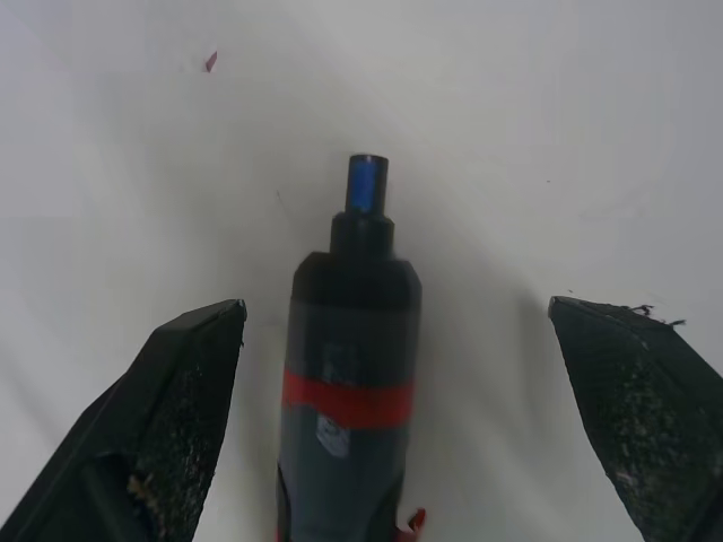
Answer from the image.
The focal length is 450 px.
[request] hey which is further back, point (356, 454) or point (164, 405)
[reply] point (356, 454)
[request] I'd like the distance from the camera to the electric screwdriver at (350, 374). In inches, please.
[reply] 4.0 inches
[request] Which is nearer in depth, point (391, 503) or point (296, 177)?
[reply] point (391, 503)
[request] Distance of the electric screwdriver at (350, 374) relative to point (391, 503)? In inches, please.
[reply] 1.5 inches
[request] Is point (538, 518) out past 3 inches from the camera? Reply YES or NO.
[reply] YES
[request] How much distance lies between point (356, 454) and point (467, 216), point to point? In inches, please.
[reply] 2.7 inches
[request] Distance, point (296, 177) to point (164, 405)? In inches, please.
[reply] 3.3 inches
